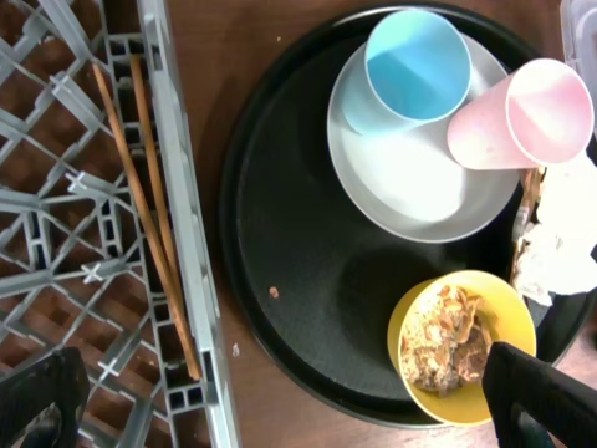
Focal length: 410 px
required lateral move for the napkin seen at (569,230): right
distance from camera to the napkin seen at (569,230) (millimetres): 330
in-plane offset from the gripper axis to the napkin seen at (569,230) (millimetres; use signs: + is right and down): 231, 77
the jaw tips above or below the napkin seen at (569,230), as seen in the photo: below
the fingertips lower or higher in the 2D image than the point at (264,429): higher
